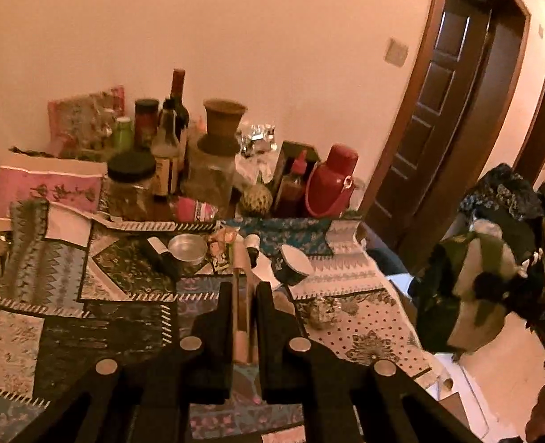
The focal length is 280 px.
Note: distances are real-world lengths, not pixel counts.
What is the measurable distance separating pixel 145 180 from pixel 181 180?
15.1 centimetres

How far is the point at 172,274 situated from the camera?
1.388 ft

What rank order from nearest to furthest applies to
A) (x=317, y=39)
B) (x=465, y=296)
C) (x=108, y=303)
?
(x=465, y=296)
(x=108, y=303)
(x=317, y=39)

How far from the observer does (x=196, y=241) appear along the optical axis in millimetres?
481

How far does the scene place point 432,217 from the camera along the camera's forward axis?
159.9 cm

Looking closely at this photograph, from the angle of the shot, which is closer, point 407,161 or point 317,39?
point 317,39

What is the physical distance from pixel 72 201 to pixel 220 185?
0.297m

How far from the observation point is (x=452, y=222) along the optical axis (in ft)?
4.834

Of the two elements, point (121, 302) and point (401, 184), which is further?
point (401, 184)

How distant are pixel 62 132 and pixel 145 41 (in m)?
0.326

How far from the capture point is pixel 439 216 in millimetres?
1553

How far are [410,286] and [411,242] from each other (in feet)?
1.186

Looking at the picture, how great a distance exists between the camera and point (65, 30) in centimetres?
41.0

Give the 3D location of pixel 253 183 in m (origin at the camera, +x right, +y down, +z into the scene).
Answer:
(-0.045, -0.091, 0.652)

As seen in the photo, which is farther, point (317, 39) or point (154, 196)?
point (317, 39)

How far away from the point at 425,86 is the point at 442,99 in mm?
151

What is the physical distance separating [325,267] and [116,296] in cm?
39.2

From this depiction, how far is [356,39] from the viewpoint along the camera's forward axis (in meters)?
0.671

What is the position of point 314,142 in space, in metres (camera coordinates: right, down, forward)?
(0.142, -0.260, 0.876)

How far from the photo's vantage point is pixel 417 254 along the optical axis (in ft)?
5.693

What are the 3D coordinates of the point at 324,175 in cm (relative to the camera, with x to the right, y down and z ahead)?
(11.1, -9.8, 57.2)

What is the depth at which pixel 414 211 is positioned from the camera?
1717 mm

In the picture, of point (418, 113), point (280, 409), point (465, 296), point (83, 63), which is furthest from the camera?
point (418, 113)
